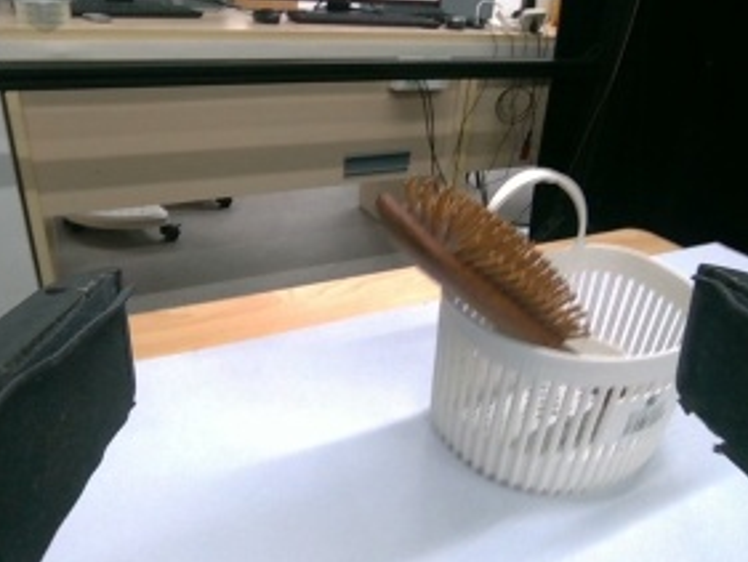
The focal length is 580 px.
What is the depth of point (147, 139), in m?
1.366
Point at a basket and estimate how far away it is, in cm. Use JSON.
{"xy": [549, 416], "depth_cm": 29.7}
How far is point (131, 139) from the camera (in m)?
1.350
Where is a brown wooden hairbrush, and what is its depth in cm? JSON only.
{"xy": [467, 246], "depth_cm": 25.9}
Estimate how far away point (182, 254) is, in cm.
189.0
